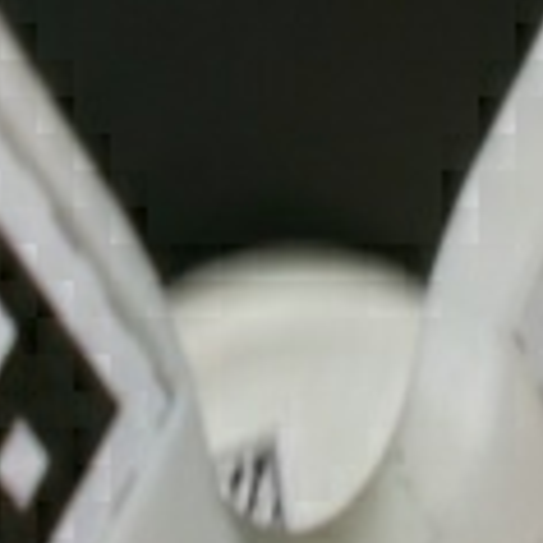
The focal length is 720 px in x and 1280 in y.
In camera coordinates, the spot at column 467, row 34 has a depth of 7.5 in.
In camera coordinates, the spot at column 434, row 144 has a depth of 7.5 in.
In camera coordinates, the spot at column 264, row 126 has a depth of 7.1 in.
